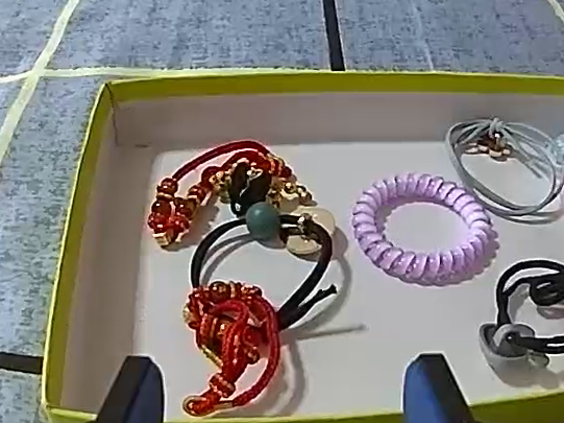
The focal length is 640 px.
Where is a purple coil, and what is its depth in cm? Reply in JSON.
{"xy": [420, 267], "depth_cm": 22.3}
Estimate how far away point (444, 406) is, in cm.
9.9
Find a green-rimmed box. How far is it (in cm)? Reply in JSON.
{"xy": [344, 131], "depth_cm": 27.8}
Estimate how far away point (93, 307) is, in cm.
20.8
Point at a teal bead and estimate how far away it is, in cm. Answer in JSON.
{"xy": [264, 219], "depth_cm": 23.4}
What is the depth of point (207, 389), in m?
0.194
